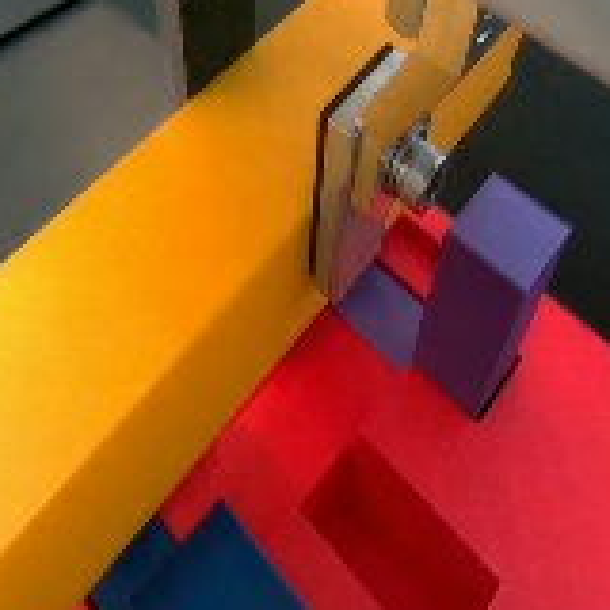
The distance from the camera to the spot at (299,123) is 13.2 centimetres.
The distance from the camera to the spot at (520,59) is 30.5 centimetres.
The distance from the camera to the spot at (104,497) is 10.1 centimetres.
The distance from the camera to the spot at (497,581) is 20.2 centimetres.
